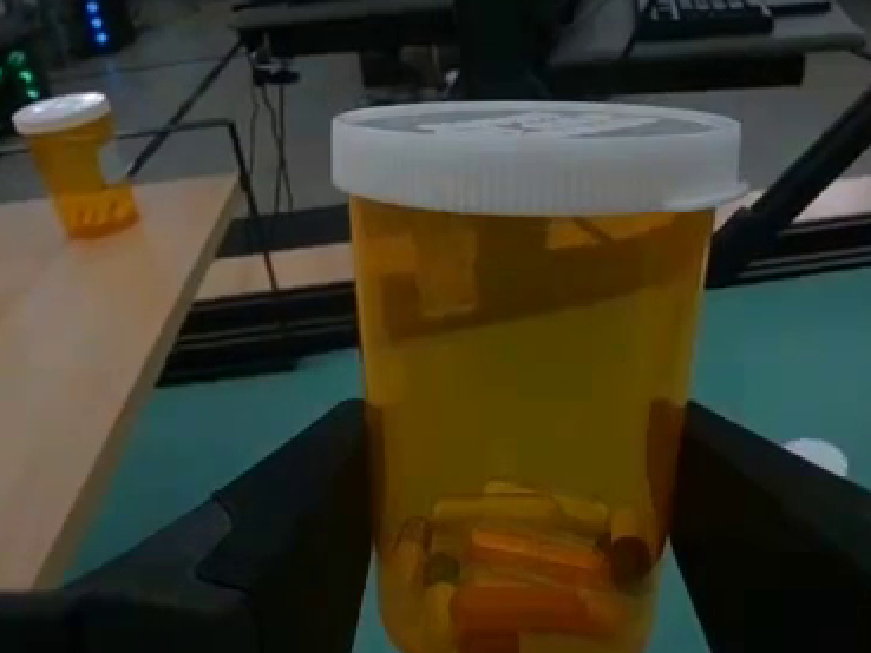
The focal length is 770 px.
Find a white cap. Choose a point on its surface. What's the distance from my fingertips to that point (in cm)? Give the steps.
Where the fingertips would meet: at (518, 437), depth ≈ 11.0 cm
White cap: at (444, 156), depth ≈ 6.8 cm
Forward = object depth − fingertip depth = 6.8 − 11.0 = -4.2 cm
Right of the fingertips ≈ -1.0 cm
Down from the fingertips ≈ -3.2 cm
Straight-line distance = √(forward² + right² + down²) = √((-4.2)² + (-1.0)² + (-3.2)²) = 5.4 cm
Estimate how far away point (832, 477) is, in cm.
7.9
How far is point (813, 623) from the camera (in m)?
0.07
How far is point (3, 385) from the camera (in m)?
0.28
